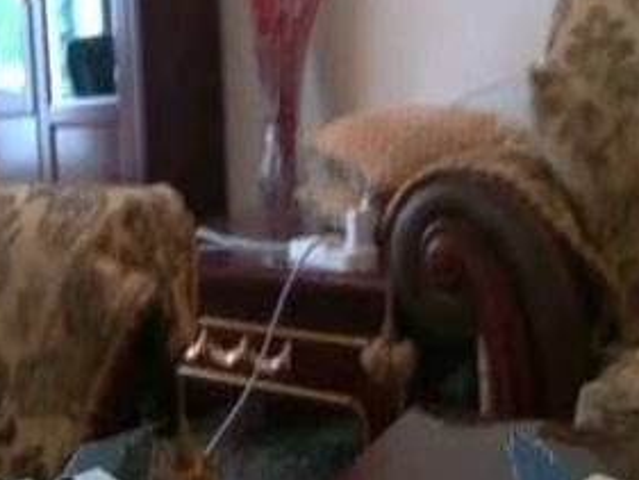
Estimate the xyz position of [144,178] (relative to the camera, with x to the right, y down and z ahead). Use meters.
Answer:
(-0.531, -0.141, 2.206)

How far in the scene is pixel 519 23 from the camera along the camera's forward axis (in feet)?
6.565

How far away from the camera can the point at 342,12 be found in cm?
226.4

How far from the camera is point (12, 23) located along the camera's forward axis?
2.476 m

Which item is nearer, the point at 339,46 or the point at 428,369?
the point at 428,369

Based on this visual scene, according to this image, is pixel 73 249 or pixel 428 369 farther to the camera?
pixel 428 369

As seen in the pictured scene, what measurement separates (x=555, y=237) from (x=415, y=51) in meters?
1.067

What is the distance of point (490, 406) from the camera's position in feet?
3.987

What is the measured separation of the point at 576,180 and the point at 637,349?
0.226m

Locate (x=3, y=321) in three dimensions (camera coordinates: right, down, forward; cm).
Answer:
(-40.3, 7.8, 92.4)

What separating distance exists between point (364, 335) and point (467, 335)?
241mm

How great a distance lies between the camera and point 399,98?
7.195 feet

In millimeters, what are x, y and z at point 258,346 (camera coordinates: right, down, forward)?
(-131, 166, 1549)

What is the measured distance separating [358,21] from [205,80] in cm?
53.8

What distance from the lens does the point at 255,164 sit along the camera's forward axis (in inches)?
97.50

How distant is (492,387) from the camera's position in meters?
1.201

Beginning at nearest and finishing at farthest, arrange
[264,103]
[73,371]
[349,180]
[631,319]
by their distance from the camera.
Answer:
[73,371] < [631,319] < [349,180] < [264,103]

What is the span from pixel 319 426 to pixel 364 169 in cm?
44.1

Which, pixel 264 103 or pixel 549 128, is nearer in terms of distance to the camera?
pixel 549 128

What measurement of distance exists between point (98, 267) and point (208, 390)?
75.4 centimetres

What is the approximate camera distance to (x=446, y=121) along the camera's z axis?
69.91 inches

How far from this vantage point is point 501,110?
2.031m

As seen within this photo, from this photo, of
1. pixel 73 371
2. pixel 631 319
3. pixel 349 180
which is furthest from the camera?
pixel 349 180
